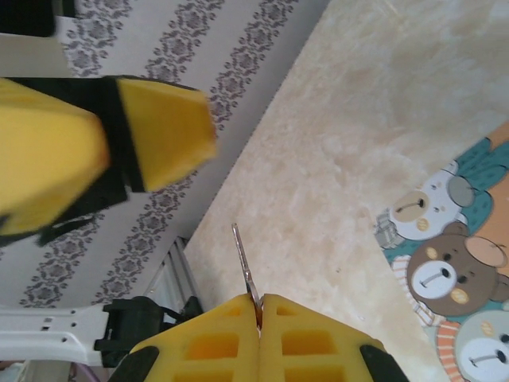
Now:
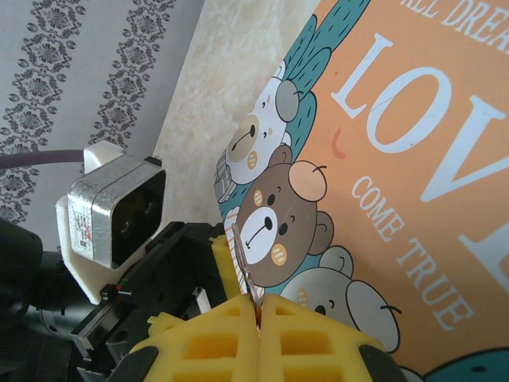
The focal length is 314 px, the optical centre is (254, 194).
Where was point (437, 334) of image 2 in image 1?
out of view
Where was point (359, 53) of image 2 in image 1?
out of view
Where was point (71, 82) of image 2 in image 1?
hidden
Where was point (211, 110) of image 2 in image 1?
[308, 149]
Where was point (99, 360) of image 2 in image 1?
hidden
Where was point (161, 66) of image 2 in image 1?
[249, 97]
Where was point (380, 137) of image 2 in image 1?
out of view
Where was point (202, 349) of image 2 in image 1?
on the gripper
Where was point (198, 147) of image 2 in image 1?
[291, 178]
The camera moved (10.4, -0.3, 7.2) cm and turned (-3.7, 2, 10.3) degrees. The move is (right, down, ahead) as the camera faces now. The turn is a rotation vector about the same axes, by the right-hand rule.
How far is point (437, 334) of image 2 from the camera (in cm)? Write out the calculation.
Match in image 1: out of view, so can't triangulate
Depth by eye ≈ 6.7 cm
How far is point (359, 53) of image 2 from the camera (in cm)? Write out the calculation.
Match in image 1: out of view, so can't triangulate
Depth by eye ≈ 10.3 cm
